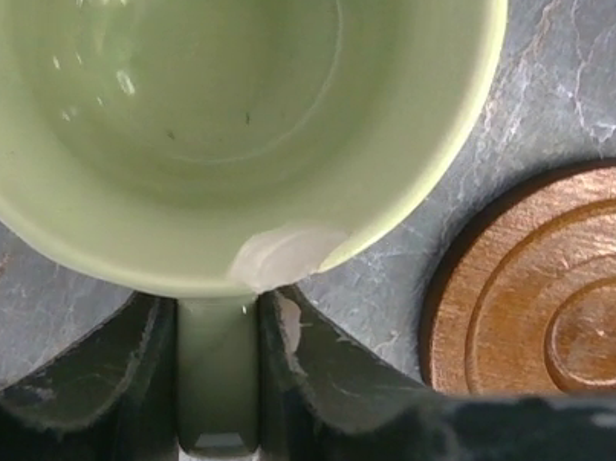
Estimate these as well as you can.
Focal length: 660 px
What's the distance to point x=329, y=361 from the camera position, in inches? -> That's 3.6 in.
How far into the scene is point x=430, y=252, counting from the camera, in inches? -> Its depth is about 8.1 in.
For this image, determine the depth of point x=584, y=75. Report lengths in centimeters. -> Depth: 19.8 cm.
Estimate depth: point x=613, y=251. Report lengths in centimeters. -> 20.4 cm.
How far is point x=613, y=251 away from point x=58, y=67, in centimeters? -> approx 16.2 cm
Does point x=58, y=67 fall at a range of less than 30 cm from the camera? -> yes
